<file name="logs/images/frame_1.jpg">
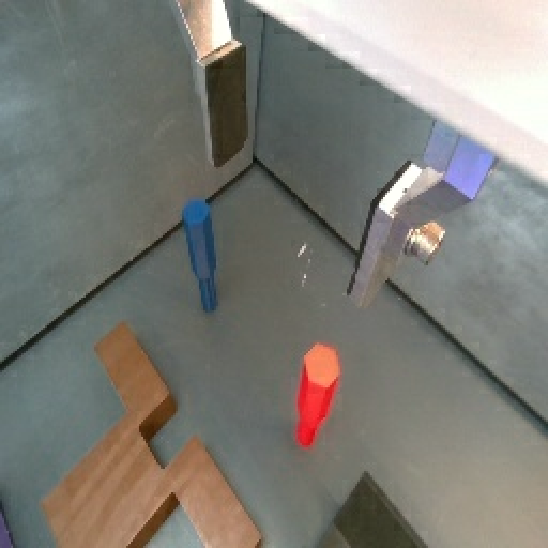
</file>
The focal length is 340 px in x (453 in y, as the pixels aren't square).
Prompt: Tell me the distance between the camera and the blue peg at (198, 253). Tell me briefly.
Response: The camera is 28.1 cm from the blue peg at (198, 253).

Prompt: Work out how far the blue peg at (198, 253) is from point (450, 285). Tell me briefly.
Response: They're about 24.0 cm apart.

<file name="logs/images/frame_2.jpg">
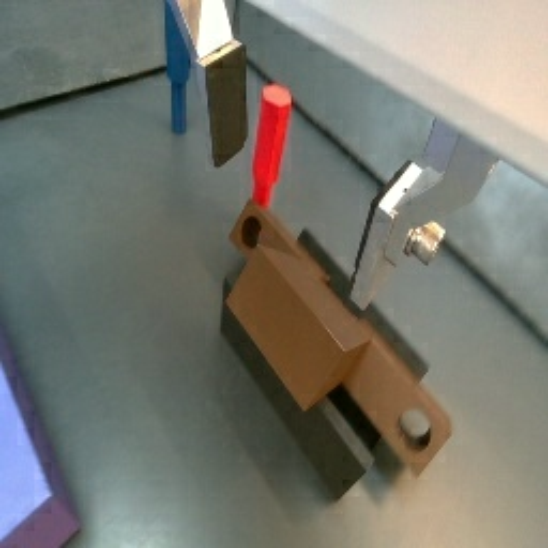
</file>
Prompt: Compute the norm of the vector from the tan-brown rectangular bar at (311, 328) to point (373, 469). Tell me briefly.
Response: Estimated: 11.4 cm.

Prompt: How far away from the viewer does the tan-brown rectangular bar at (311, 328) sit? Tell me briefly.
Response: It's 15.9 cm away.

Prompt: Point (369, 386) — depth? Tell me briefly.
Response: Close to 21.2 cm.

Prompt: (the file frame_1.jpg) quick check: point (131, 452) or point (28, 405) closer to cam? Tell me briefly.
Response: I'd say point (131, 452).

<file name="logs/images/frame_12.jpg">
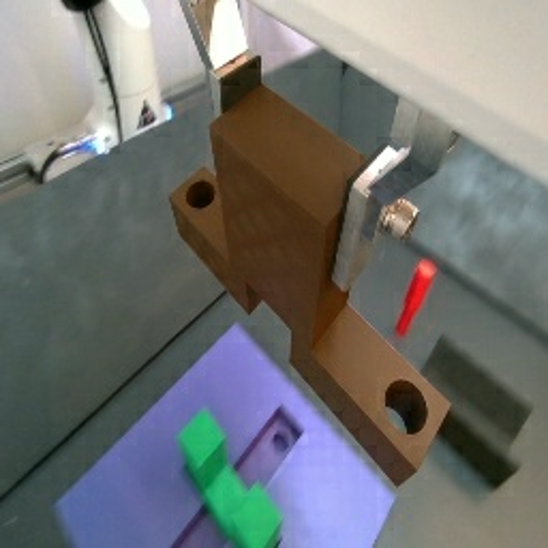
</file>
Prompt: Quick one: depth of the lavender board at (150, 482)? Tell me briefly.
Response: Its depth is about 32.5 cm.

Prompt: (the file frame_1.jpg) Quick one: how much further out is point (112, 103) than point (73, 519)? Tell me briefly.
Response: Point (112, 103) sits 11.4 cm further back.

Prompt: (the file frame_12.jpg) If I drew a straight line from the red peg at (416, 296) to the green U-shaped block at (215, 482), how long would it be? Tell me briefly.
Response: roughly 31.2 cm

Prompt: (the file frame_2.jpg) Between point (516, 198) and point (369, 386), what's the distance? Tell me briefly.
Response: 23.5 cm or so.

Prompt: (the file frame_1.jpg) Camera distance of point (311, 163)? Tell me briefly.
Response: The depth is 40.0 cm.

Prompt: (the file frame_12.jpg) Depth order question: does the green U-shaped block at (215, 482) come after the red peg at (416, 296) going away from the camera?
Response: nope

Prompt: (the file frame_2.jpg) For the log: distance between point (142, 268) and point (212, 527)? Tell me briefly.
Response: Just about 15.4 cm.

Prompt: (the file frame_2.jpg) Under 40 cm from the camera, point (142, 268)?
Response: yep

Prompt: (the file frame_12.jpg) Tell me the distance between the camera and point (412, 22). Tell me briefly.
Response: Approximately 6.1 cm.

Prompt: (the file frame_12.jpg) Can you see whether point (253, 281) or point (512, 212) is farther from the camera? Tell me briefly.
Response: I think point (512, 212).

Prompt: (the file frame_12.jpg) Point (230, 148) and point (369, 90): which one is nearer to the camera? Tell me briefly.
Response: Point (230, 148).

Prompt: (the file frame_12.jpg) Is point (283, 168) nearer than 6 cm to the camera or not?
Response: nope

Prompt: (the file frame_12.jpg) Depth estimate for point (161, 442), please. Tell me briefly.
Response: Depth: 34.7 cm.

